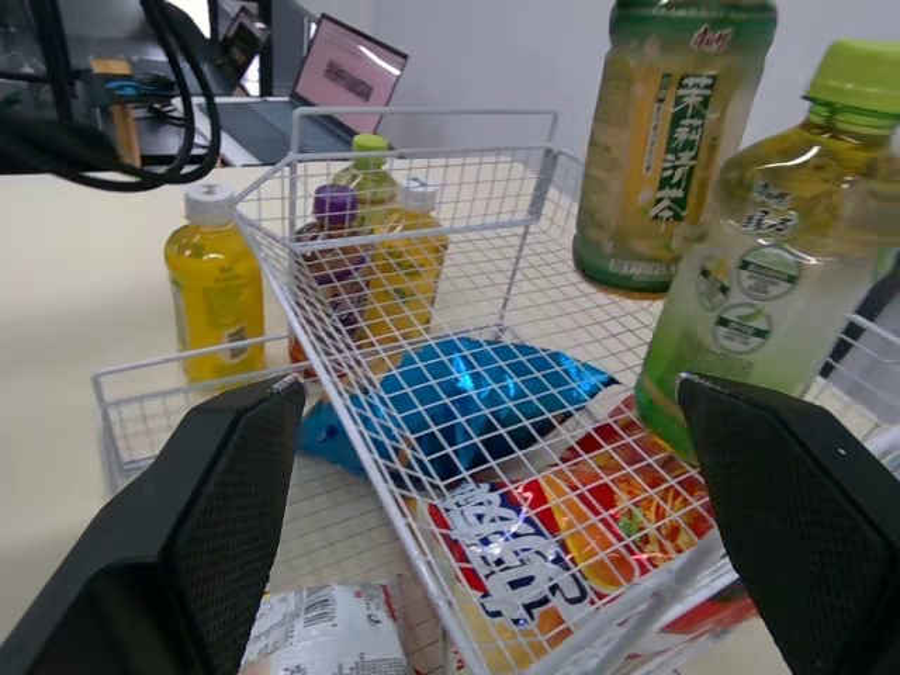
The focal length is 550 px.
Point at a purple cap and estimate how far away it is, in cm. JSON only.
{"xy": [335, 200], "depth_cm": 32.4}
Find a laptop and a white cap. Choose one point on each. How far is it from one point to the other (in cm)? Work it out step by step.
Laptop: at (348, 69), depth ≈ 113.9 cm
White cap: at (207, 200), depth ≈ 32.6 cm
Offset in the image plane ≈ 48.6 cm
Depth offset = 113.9 − 32.6 = 81.3 cm
Total distance = √(offset in the image plane² + depth offset²) = √(48.6² + 81.3²) = 94.7 cm
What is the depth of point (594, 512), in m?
0.239
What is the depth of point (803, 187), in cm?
16.2
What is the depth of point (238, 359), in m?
0.378
